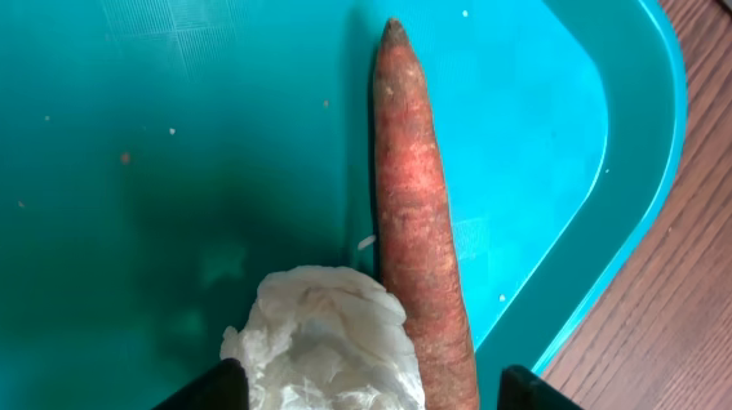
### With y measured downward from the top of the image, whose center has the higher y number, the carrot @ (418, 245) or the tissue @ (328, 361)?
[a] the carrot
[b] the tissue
b

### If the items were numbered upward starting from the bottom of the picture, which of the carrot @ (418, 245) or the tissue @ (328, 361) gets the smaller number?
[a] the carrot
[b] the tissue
b

